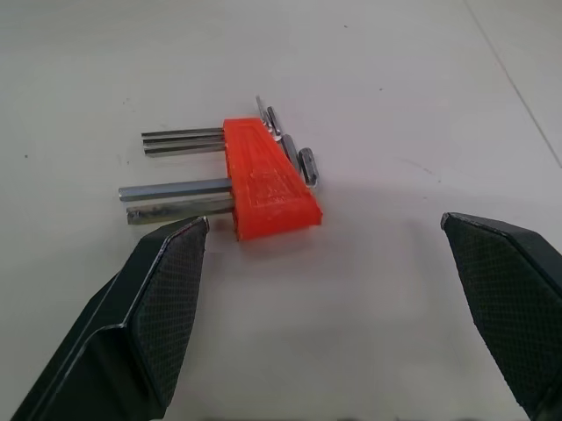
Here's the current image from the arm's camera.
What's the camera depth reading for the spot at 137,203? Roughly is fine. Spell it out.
eleven centimetres

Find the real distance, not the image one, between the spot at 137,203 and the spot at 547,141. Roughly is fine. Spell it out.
twenty centimetres

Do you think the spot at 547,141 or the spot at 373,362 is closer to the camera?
the spot at 373,362

